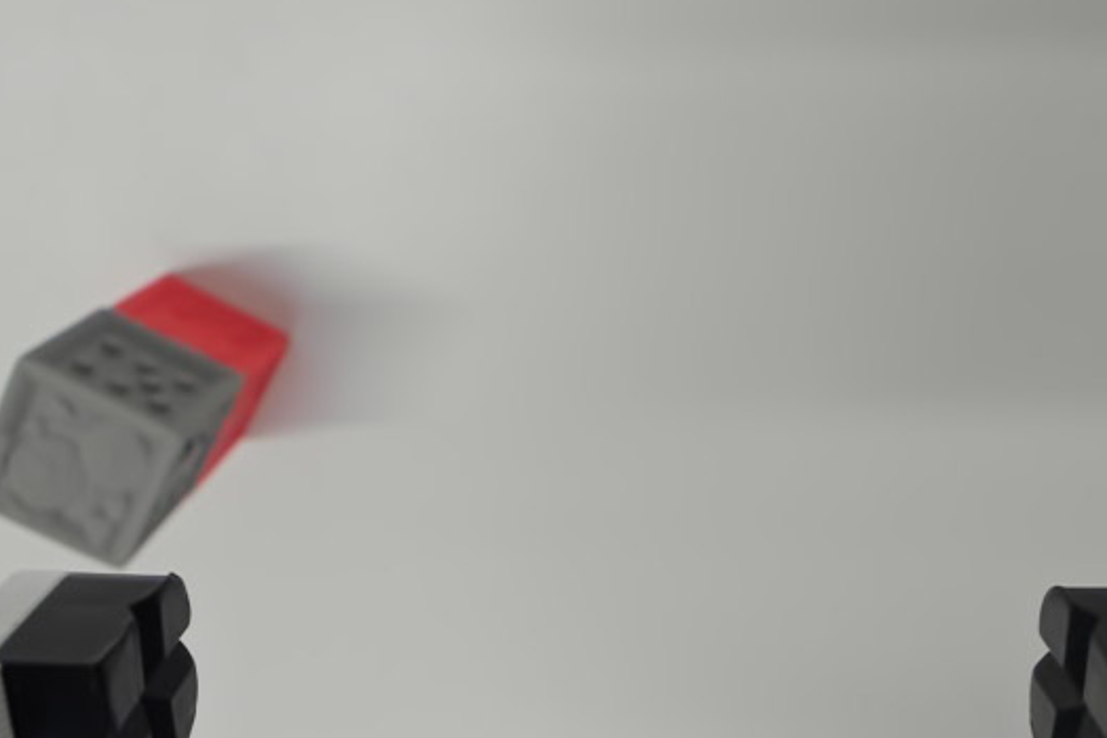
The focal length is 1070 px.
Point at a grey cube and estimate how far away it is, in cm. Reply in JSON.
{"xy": [110, 414], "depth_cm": 33.4}
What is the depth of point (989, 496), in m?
0.45
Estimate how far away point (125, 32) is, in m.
0.40
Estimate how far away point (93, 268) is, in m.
0.43
